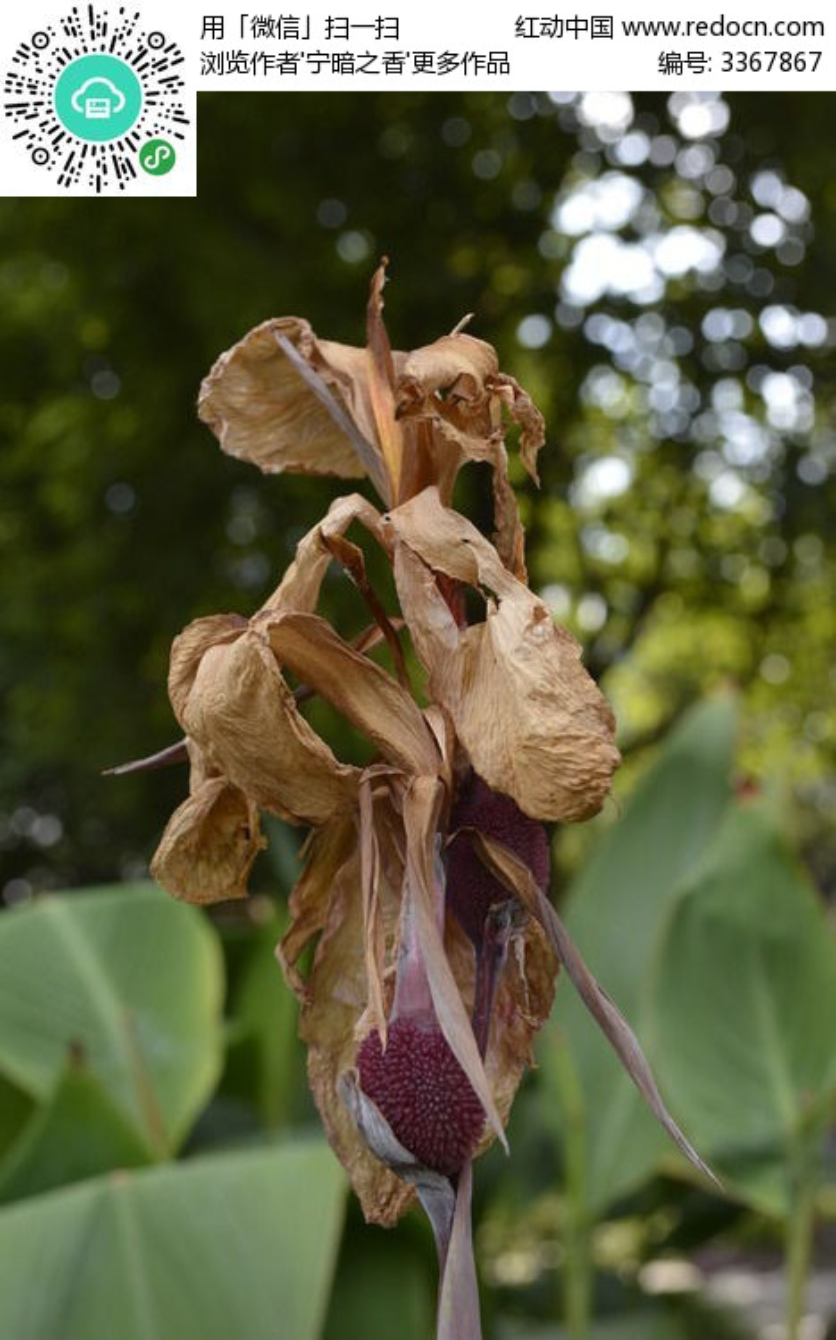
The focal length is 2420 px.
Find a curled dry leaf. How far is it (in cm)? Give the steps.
Pixel: (340, 1040)
Endpoints: (354, 844), (368, 1219)
Size in the image = √((368 - 354)² + (1219 - 844)²) = 375 px
Actual size ≈ 6.9 cm
Distance = focal length · actual size / size in the image = 2420 · 6.9 / 375 = 44.5 cm
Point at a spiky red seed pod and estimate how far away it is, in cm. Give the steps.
Pixel: (468, 863)
Endpoints: (470, 937), (501, 792)
Size in the image = √((501 - 470)² + (937 - 792)²) = 148 px
Actual size ≈ 2.6 cm
Distance = focal length · actual size / size in the image = 2420 · 2.6 / 148 = 42.5 cm
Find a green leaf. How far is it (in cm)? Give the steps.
Pixel: (631, 946)
Endpoints: (588, 1206), (692, 710)
Size in the image = √((692 - 588)² + (1206 - 710)²) = 507 px
Actual size ≈ 36.0 cm
Distance = focal length · actual size / size in the image = 2420 · 36.0 / 507 = 171.8 cm
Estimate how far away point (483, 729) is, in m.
0.41
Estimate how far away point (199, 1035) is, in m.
1.67
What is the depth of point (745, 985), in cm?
148.8
